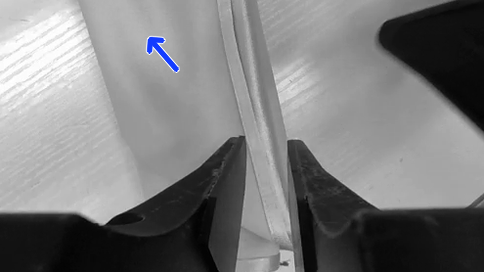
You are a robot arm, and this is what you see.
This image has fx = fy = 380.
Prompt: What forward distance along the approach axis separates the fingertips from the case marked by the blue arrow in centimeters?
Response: About 7.3 cm

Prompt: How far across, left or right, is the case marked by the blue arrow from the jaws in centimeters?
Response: 6.3 cm to the left

